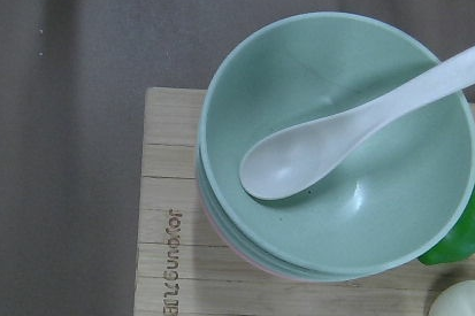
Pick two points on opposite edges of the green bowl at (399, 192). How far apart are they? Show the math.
Actual size ≈ 13.4 cm
Edges: (256, 31), (415, 257)
Size in the image = sqrt((415 - 256)^2 + (257 - 31)^2) = 276 px
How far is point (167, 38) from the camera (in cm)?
38.5
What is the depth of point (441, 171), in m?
0.28
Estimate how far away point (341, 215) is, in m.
0.30
